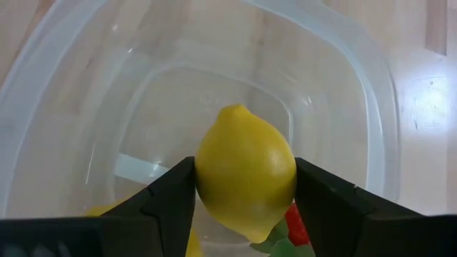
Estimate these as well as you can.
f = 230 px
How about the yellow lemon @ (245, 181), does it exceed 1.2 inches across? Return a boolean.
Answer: true
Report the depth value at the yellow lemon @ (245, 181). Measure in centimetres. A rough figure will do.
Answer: Looks like 9 centimetres.
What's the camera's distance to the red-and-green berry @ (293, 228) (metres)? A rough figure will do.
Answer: That's 0.12 metres.
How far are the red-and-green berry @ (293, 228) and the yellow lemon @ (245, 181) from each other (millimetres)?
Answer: approx 49 millimetres
